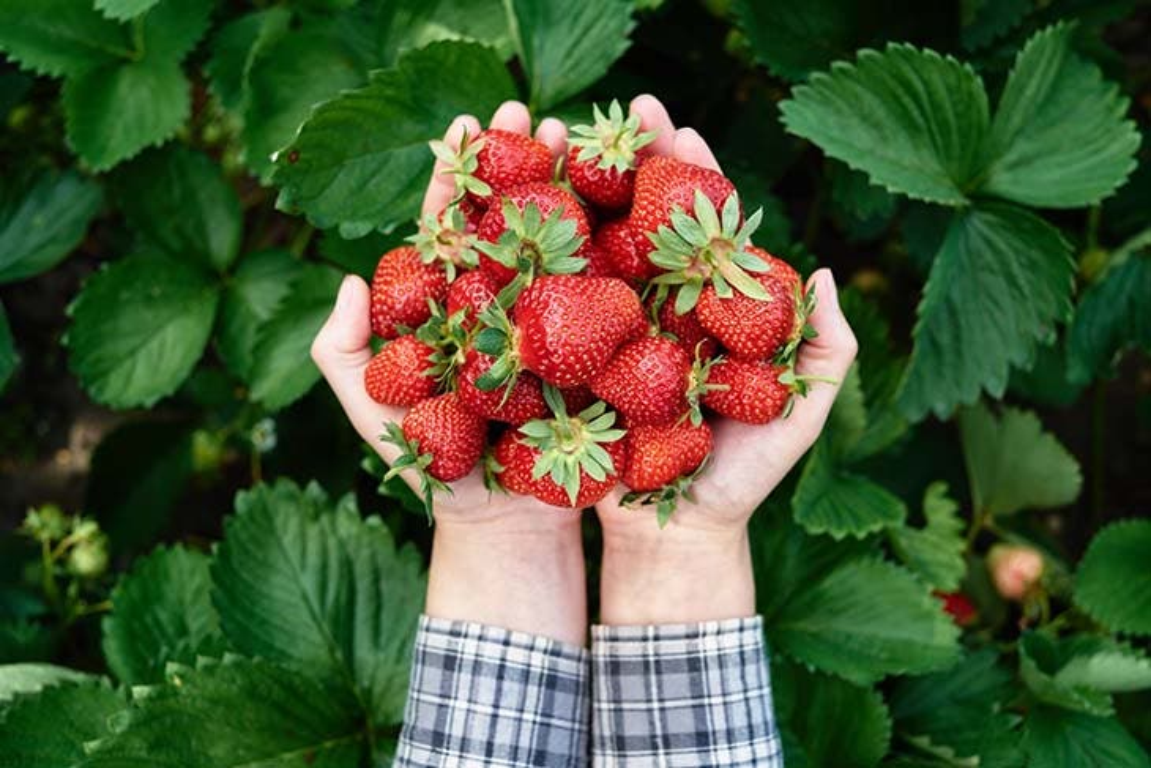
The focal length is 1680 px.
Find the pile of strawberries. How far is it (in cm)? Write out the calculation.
Location: (582, 320)
Edge pixels: (371, 361), (800, 289)
Apparent span = √((800 - 371)² + (361 - 289)²) = 435 px
Physical span ≈ 16.3 cm
Depth = focal length · physical span / apparent span = 1680 · 16.3 / 435 = 63.0 cm
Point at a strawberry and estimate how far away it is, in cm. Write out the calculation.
Location: (563, 454)
Edge pixels: (499, 464), (625, 447)
Apparent span = √((625 - 499)² + (464 - 447)²) = 127 px
Physical span ≈ 4.7 cm
Depth = focal length · physical span / apparent span = 1680 · 4.7 / 127 = 62.2 cm
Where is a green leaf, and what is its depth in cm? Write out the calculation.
Location: (319, 592)
Edge pixels: (237, 510), (407, 677)
Apparent span = √((407 - 237)² + (677 - 510)²) = 238 px
Physical span ≈ 11.1 cm
Depth = focal length · physical span / apparent span = 1680 · 11.1 / 238 = 78.4 cm
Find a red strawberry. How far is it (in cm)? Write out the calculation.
Location: (533, 232)
Edge pixels: (480, 257), (584, 212)
Apparent span = √((584 - 480)² + (257 - 212)²) = 113 px
Physical span ≈ 4.2 cm
Depth = focal length · physical span / apparent span = 1680 · 4.2 / 113 = 62.4 cm
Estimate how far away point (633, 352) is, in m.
0.616
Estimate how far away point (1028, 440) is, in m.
0.897
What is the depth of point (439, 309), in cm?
65.4
